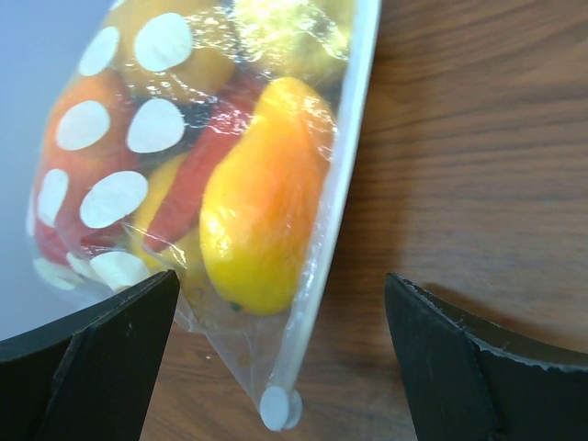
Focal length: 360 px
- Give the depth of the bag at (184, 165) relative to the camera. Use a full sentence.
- The bag at (184, 165) appears at a camera distance of 16.0 centimetres.
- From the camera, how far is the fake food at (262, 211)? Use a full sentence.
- Relative to the camera, the fake food at (262, 211) sits at a depth of 14.4 centimetres.
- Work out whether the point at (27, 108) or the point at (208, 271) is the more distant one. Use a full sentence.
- For the point at (27, 108) versus the point at (208, 271), the deeper object is the point at (27, 108).
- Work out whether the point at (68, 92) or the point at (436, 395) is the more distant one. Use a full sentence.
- Of the point at (68, 92) and the point at (436, 395), the more remote from the camera is the point at (68, 92).
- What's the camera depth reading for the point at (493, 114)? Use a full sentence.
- From the viewpoint of this photo, the point at (493, 114) is 16.4 centimetres away.
